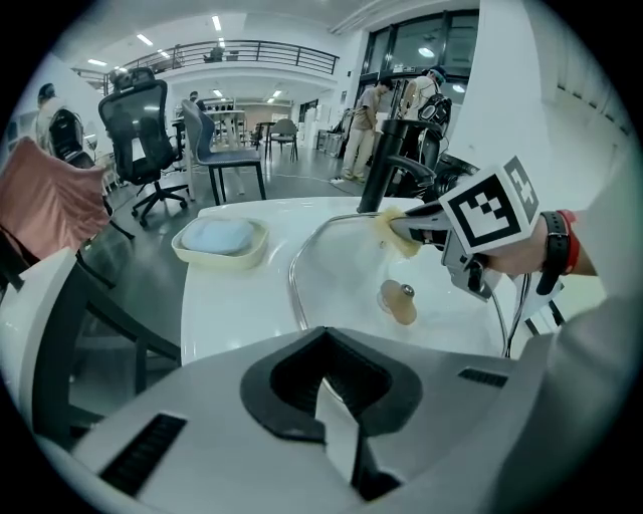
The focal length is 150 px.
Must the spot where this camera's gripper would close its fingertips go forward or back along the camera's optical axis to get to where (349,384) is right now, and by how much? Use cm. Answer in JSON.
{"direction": "back", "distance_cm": 3.3}

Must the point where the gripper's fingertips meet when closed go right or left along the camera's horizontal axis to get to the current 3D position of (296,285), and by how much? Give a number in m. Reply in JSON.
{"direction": "left", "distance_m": 0.033}

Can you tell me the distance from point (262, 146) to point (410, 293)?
4.326m

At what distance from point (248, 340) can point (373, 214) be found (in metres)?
0.276

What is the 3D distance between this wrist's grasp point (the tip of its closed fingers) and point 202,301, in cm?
11.8

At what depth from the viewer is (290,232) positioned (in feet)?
0.675

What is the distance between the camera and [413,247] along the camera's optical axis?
0.743 ft

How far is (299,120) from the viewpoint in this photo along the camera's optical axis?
11.704 ft

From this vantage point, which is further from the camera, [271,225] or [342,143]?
[342,143]

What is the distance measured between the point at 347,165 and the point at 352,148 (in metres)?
0.266

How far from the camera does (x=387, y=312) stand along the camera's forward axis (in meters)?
0.204

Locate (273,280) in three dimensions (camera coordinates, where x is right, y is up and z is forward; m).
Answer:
(-0.049, -0.024, 0.147)

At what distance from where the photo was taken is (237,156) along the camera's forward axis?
0.799m

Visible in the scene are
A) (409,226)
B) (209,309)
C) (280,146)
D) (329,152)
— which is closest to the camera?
(209,309)

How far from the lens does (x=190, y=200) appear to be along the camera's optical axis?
1.087 metres

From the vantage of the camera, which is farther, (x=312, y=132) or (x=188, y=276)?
(x=312, y=132)

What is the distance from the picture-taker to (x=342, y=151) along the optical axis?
11.212 feet

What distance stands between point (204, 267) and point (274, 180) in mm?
1912

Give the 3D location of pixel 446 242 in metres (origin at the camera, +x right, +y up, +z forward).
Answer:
(0.134, 0.015, 0.136)

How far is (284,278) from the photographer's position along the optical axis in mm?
151

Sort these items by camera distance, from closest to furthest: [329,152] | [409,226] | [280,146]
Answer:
1. [409,226]
2. [280,146]
3. [329,152]

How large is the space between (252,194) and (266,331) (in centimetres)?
149.2

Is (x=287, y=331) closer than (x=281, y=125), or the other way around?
(x=287, y=331)

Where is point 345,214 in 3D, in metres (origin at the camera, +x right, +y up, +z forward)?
(0.042, 0.078, 0.273)

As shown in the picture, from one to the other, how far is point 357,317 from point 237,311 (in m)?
0.144

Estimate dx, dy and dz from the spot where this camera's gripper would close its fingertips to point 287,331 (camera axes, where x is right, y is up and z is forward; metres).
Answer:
(-0.036, -0.008, 0.004)

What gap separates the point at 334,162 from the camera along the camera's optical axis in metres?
2.945
